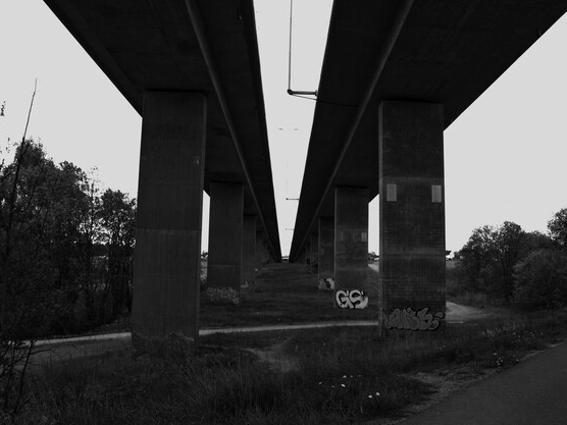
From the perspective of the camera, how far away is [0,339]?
5.29 metres

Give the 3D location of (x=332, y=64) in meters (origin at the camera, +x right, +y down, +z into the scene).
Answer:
(1.62, -4.82, 17.09)

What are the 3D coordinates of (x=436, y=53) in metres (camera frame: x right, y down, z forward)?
(4.38, -4.54, 14.89)

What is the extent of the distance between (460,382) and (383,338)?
9.96 meters

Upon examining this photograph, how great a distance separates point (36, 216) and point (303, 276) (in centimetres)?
6387

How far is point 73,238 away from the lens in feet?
97.1

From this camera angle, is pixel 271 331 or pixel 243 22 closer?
pixel 243 22

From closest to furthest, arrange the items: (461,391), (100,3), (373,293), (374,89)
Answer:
(461,391)
(100,3)
(374,89)
(373,293)

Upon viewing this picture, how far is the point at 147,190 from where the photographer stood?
17573 mm

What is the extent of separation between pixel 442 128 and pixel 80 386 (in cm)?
1512

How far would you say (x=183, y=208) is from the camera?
691 inches

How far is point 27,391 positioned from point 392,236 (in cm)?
1375

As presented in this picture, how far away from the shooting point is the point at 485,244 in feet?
185

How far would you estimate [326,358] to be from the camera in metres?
9.59

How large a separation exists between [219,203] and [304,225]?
34982 millimetres

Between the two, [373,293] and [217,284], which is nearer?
[217,284]

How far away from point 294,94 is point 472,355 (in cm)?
1317

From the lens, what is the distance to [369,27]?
14.6 metres

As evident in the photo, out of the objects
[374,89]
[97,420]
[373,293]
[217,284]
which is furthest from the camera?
[373,293]

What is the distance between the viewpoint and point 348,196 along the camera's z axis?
37.4 m

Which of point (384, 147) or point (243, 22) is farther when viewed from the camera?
point (384, 147)

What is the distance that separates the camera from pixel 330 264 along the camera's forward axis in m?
52.7

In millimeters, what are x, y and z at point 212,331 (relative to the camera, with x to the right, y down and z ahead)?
(-3117, 5253, 23129)
